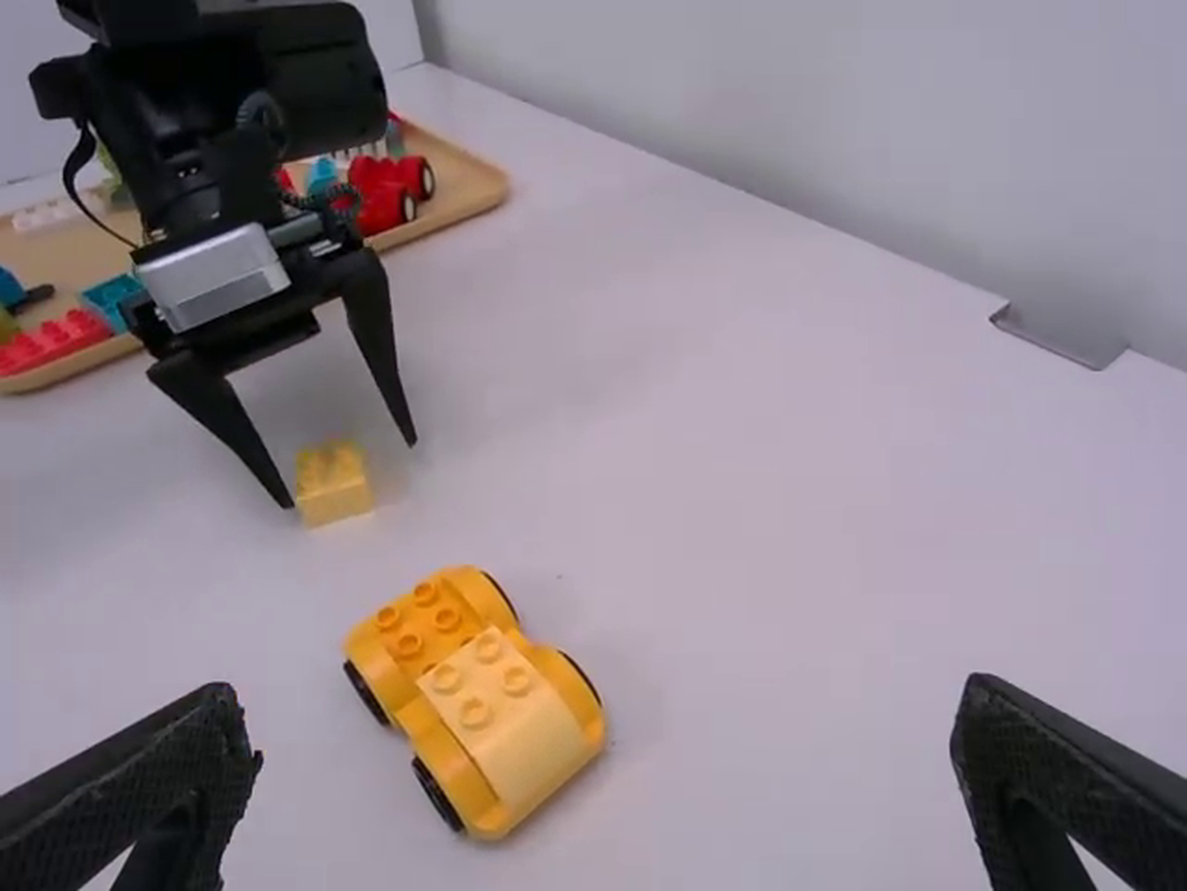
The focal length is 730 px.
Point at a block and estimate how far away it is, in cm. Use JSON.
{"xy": [331, 472], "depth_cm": 33.2}
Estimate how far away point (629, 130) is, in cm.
64.7
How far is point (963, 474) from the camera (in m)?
0.33
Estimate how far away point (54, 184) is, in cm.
65.6
